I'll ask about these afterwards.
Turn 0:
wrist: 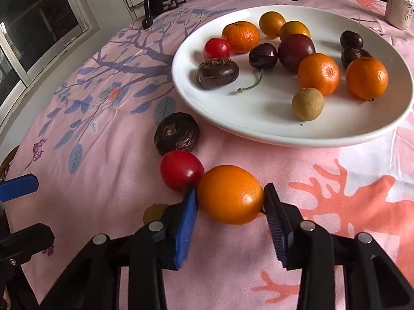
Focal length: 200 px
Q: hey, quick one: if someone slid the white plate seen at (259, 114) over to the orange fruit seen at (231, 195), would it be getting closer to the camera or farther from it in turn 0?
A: closer
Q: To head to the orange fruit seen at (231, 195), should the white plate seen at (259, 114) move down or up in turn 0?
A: down
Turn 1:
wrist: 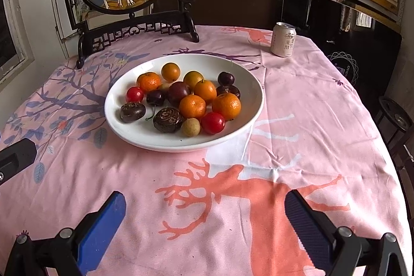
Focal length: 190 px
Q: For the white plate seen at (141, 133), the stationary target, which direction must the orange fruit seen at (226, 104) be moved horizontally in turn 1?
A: left
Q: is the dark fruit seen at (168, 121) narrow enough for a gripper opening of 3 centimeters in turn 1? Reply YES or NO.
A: NO
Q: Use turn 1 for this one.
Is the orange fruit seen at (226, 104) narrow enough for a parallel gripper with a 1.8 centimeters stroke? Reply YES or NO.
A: NO
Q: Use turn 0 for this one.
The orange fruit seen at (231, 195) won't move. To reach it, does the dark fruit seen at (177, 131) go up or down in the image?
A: down
